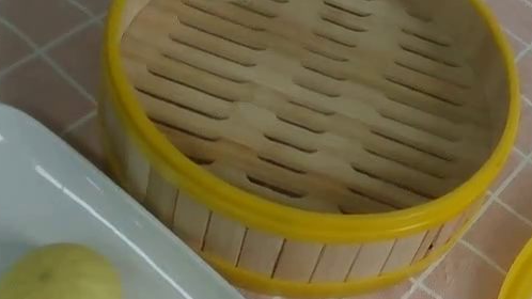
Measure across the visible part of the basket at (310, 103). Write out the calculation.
Physical size ~ 22.5 cm
Opposite edges: (133, 194), (495, 22)
Size in pixels = sqrt((495 - 133)**2 + (194 - 22)**2) = 401 px
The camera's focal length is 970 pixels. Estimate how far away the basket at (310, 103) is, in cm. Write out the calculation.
Depth = focal length * physical size / size in pixels = 970 * 22.5 / 401 = 54.4 cm
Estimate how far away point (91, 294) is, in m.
0.424
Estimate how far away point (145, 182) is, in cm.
46.9
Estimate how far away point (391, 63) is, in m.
0.573
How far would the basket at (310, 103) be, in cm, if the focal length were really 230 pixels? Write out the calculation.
Depth = focal length * physical size / size in pixels = 230 * 22.5 / 401 = 12.9 cm
